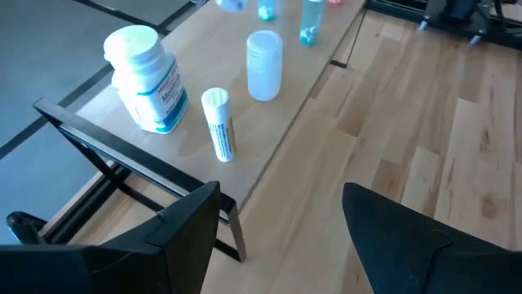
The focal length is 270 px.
Q: From the camera's view, which side of the slim white tube at (214, 97) faces away from the black frame rail at (95, 142), right or left, so a sideways reach there won't hit the black frame rail at (95, 142)?
A: right
Q: Counting objects from the left edge of the photo, would the slim white tube at (214, 97) be counted before the black frame rail at (95, 142)?
A: no
Q: In a depth visualization where nearer surfaces are drawn brighter, which would appear brighter, the black frame rail at (95, 142) or the small cylindrical plastic bottle at (311, 32)?
A: the black frame rail
Q: Suppose a laser rangefinder on the camera measures both. Which reflection returns sooner, the small cylindrical plastic bottle at (311, 32) or the slim white tube at (214, 97)?
A: the slim white tube
